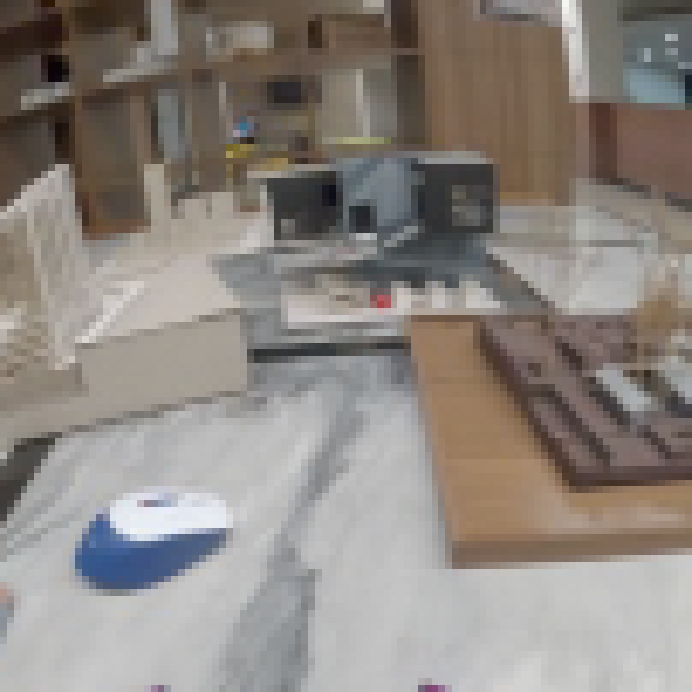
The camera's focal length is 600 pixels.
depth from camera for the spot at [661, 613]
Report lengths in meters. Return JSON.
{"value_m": 0.298}

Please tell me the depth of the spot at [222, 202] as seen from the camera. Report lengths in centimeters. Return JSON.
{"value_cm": 171.2}

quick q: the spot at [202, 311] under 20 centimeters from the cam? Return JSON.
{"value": false}

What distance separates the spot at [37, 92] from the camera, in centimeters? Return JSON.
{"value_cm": 260.7}

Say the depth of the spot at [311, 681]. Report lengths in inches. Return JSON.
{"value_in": 10.7}

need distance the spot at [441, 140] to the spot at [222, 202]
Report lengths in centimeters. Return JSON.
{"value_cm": 139.7}

